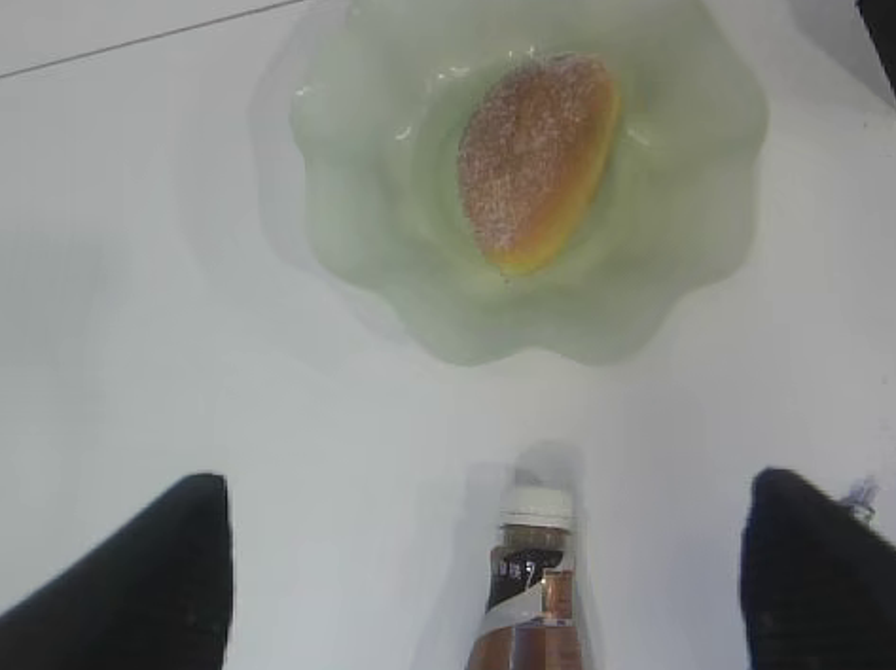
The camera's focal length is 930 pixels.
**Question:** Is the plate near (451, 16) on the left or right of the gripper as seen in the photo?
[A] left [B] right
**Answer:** [A] left

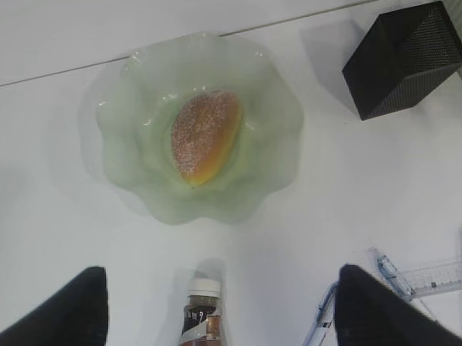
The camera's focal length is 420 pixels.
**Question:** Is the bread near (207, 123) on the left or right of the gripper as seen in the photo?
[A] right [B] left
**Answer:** [B] left

